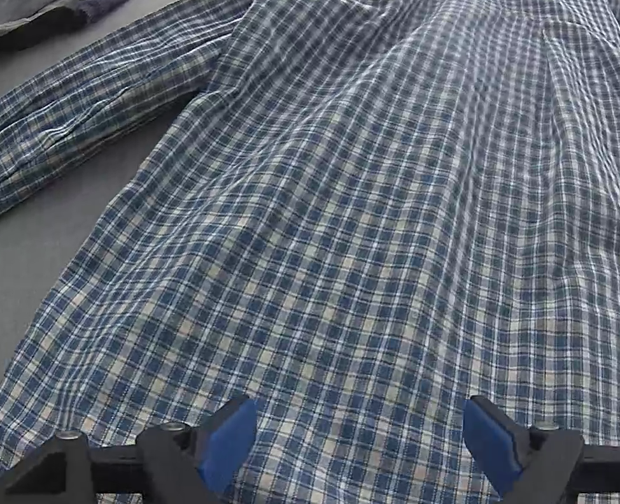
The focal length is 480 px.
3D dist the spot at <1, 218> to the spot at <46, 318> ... 10.0cm
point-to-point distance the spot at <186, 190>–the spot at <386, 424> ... 16.3cm
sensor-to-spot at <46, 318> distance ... 19.4cm
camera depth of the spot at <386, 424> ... 17.2cm
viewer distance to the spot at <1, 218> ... 24.6cm
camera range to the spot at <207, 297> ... 20.0cm
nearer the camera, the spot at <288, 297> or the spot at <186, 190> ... the spot at <288, 297>
